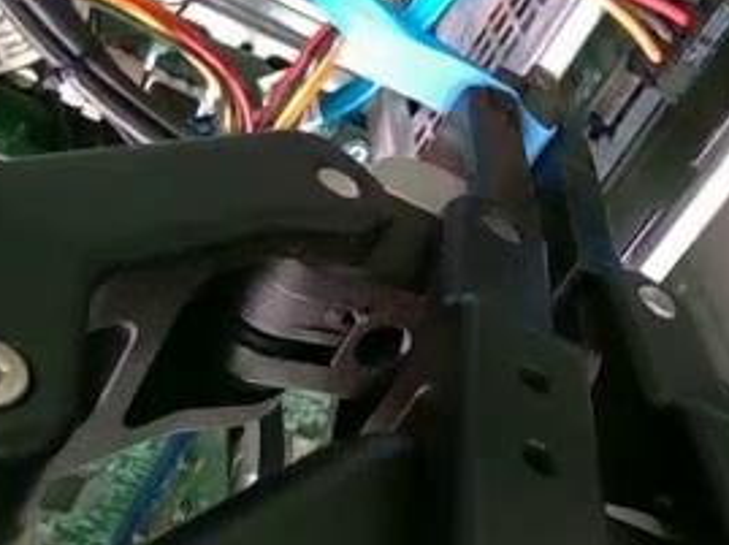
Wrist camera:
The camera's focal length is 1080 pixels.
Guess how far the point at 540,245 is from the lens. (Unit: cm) 12.1 centimetres.
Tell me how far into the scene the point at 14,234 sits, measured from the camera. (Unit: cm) 8.5 centimetres.
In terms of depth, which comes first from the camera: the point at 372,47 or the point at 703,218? The point at 372,47.
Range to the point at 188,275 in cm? 9.7 centimetres.
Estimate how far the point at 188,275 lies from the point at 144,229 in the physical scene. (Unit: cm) 0.6 centimetres.
